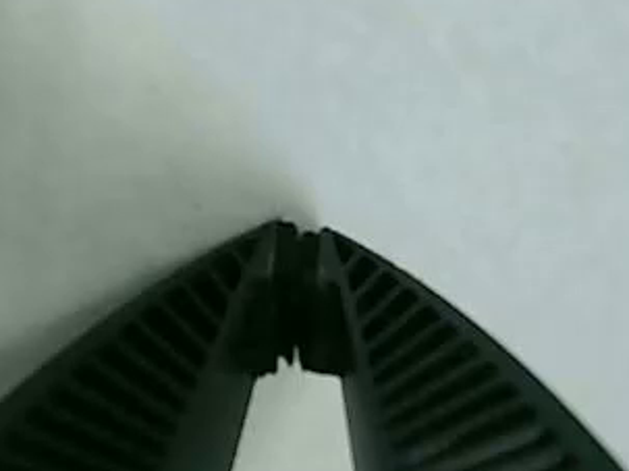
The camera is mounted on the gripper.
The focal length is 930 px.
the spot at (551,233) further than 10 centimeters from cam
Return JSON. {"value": true}
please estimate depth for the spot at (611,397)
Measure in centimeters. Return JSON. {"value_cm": 19.1}
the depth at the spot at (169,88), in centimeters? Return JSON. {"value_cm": 12.5}
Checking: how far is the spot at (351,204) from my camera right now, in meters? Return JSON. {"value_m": 0.145}
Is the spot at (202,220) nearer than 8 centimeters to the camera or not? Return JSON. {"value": false}
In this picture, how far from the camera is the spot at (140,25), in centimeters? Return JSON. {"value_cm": 12.0}
